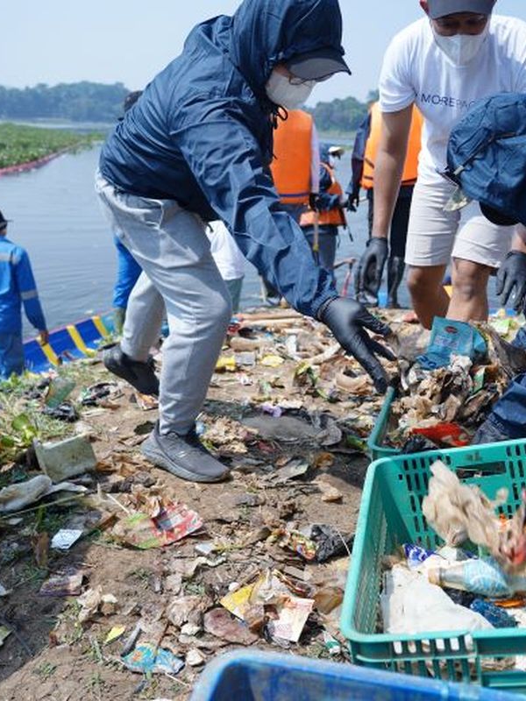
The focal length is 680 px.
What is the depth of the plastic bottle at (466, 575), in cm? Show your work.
Endpoints: (427, 572), (515, 592)
Real size ≈ 23.4 cm
Size in the image = √((515 − 427)² + (592 − 572)²) = 90 px
Depth = focal length × real size / size in the image = 680 × 23.4 / 90 = 176.8 cm
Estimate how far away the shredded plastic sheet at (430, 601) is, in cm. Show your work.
Endpoints: (382, 628), (490, 622)
Real size ≈ 25.8 cm
Size in the image = √((490 − 382)² + (628 − 622)²) = 108 px
Depth = focal length × real size / size in the image = 680 × 25.8 / 108 = 162.4 cm
